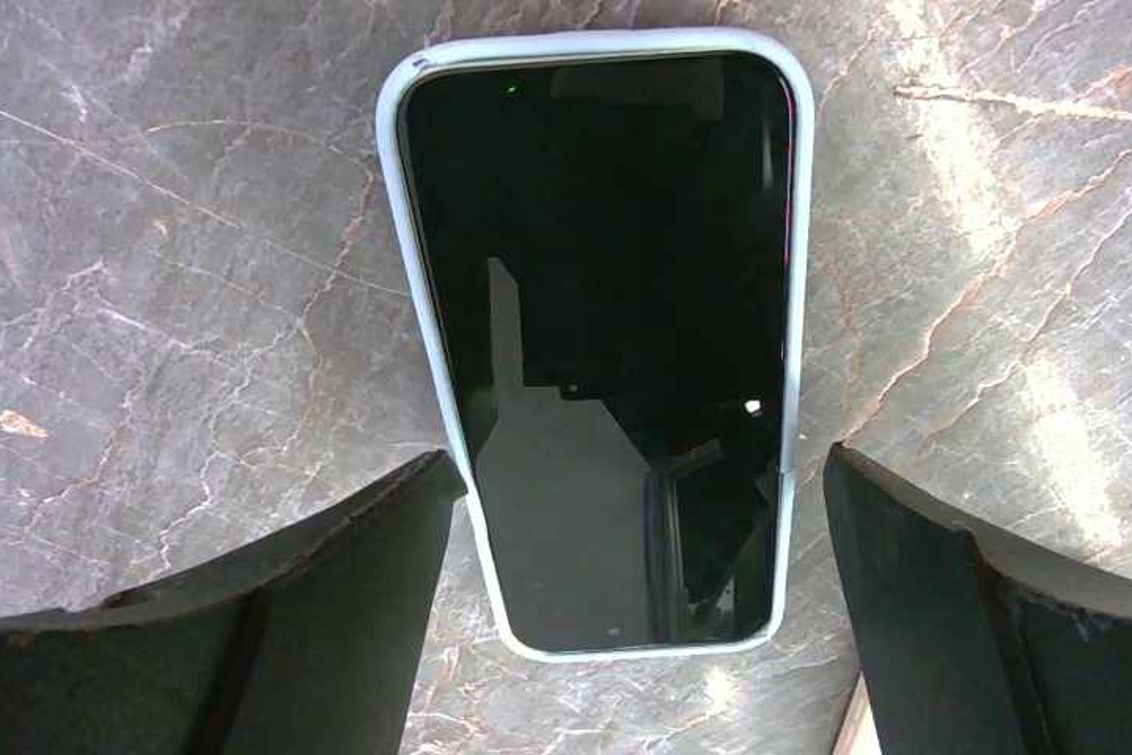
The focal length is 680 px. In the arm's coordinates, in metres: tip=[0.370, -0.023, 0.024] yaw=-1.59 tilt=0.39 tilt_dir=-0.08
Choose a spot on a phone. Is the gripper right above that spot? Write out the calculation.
Phone: pixel (595, 153)
Spot straight below the gripper: (640, 448)
Gap right in the picture ≈ -0.008 m
Gap up in the picture ≈ 0.066 m
Picture right, in the arm's axes = (cos(yaw), sin(yaw)) = (cos(-1.59), sin(-1.59)) = (-0.019, -1.000)
Picture up, in the arm's axes = (-sin(yaw), cos(yaw)) = (1.000, -0.019)
Move = gap right · picture right + gap up · picture up = -0.008 · (-0.019, -1.000) + 0.066 · (1.000, -0.019) = (0.066, 0.007) m
Target = tip + move = (0.370, -0.023) + (0.066, 0.007) = (0.436, -0.016) m
Distance to move = √(0.066² + 0.007²) = 0.066 m
Lined up (within 0.02 m)? 0.066 ≥ 0.02, so no
